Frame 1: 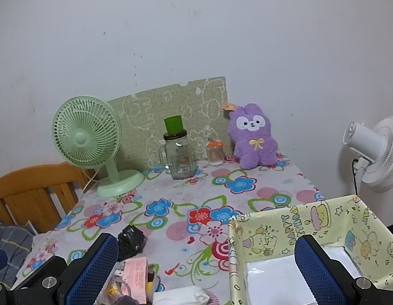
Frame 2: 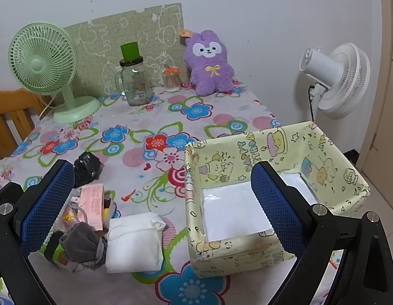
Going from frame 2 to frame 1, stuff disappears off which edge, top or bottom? bottom
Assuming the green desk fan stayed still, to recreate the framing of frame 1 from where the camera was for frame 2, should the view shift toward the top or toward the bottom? toward the top
